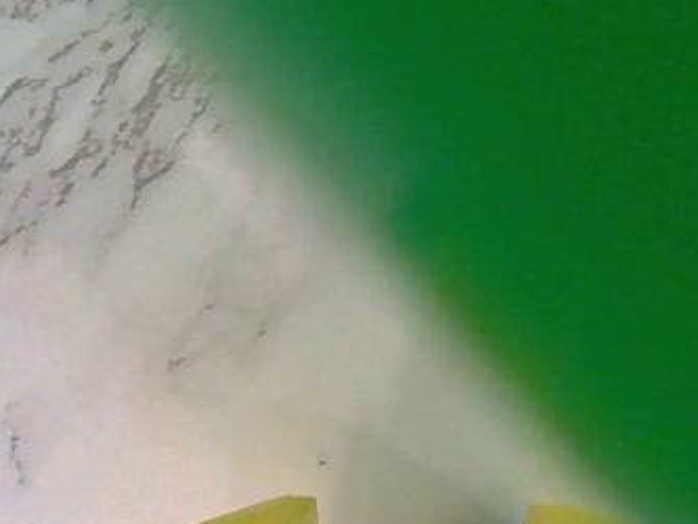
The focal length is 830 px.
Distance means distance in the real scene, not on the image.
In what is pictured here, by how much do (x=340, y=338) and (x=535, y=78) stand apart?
40 millimetres

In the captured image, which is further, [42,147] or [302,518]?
[42,147]

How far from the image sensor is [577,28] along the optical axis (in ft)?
0.320

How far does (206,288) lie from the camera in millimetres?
107

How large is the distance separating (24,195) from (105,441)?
3.3 centimetres

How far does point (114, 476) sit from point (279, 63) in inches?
2.26

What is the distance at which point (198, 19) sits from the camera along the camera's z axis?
10.4cm

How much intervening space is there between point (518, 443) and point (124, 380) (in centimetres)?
5.1

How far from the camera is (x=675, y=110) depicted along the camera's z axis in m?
0.098

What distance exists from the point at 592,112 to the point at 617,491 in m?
0.048

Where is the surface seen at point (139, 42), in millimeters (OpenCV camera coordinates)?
(-26, -28, 105)

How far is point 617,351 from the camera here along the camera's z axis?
0.334 feet

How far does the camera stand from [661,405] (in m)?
0.103

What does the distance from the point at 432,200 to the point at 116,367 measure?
0.046m

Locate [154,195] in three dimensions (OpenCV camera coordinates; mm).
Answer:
(-25, -8, 107)

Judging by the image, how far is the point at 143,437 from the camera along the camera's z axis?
0.362ft

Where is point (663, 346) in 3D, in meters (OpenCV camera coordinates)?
(0.040, 0.011, 0.102)

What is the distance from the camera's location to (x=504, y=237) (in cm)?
10.1

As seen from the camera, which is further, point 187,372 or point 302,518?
point 187,372

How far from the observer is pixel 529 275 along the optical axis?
0.101 metres
